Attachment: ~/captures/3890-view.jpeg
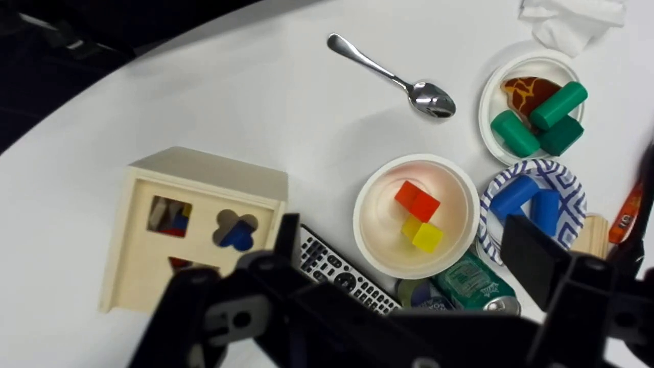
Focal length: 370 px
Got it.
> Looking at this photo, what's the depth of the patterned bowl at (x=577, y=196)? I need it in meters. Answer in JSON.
{"answer_m": 0.476}
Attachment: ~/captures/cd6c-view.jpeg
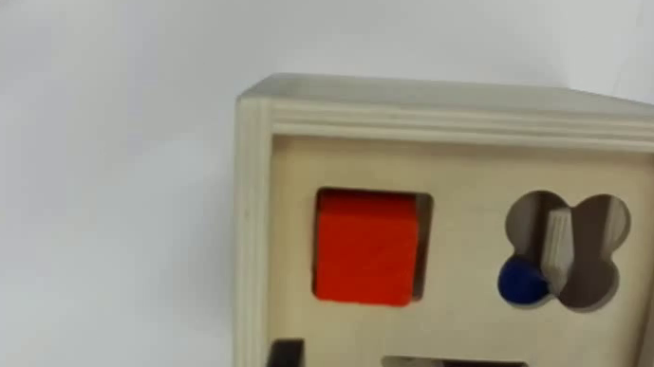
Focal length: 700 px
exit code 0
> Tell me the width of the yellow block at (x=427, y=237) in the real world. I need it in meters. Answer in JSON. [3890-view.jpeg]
{"answer_m": 0.029}
